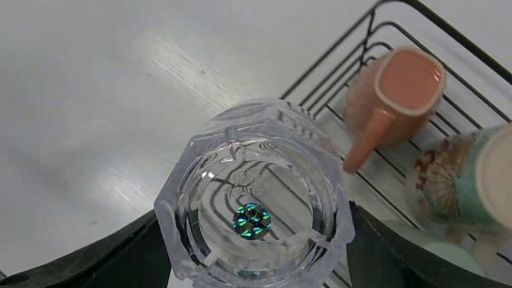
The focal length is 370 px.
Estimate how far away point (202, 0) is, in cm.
42.9
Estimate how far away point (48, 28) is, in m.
0.439
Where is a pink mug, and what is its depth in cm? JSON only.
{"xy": [394, 95], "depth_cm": 27.9}
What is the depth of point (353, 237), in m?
0.128
